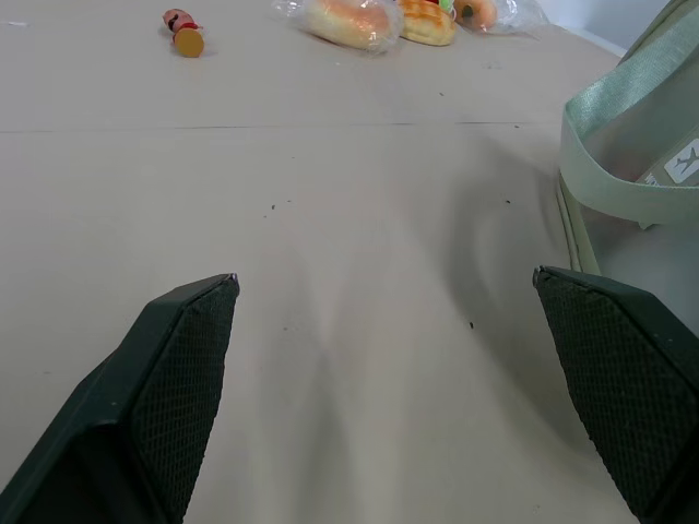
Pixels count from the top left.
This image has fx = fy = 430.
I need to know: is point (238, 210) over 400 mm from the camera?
no
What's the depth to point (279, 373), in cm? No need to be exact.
~16 cm
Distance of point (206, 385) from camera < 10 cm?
yes
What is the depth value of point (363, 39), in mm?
~453 mm
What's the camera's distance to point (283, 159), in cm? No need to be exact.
~28 cm
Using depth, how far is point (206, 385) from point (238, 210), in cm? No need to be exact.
~16 cm
